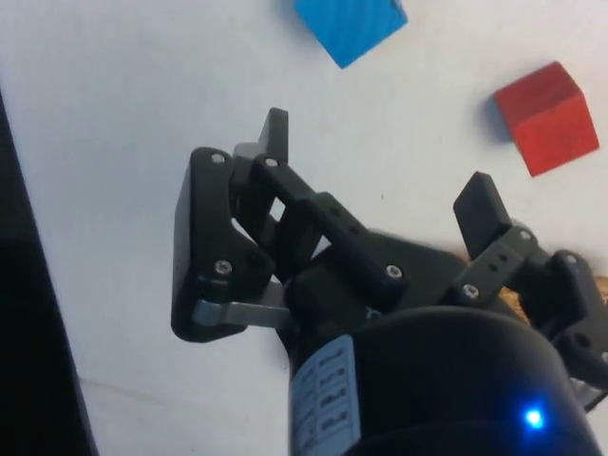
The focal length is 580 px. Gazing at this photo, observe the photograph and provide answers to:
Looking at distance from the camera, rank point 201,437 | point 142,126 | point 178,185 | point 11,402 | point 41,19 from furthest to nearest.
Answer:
point 11,402, point 201,437, point 178,185, point 142,126, point 41,19

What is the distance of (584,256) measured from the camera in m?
0.53

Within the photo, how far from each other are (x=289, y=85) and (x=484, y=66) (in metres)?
0.14

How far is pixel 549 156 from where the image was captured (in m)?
0.40

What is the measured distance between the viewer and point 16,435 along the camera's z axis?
3.747 ft

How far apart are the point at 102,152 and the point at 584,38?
1.184ft

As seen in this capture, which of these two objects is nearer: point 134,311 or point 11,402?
point 134,311

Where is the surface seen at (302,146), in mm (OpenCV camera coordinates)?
(-3, -72, 452)

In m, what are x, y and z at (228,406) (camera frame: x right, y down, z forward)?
(-0.091, 0.197, 0.681)

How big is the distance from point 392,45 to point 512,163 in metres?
0.14

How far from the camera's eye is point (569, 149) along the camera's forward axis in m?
0.40

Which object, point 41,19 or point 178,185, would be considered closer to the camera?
point 41,19

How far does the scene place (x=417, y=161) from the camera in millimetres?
462

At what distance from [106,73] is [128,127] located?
1.72 inches

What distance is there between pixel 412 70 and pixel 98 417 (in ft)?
1.76

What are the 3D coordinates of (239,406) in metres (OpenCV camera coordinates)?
(-0.078, 0.197, 0.681)

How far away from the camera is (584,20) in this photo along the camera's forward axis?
0.39 meters

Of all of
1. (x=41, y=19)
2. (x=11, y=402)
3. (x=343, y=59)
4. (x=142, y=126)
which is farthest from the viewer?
(x=11, y=402)

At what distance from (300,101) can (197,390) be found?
380mm

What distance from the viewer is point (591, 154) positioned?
459mm

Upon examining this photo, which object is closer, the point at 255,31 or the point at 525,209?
the point at 255,31

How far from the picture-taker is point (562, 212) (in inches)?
19.59

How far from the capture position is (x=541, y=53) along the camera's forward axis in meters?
0.40
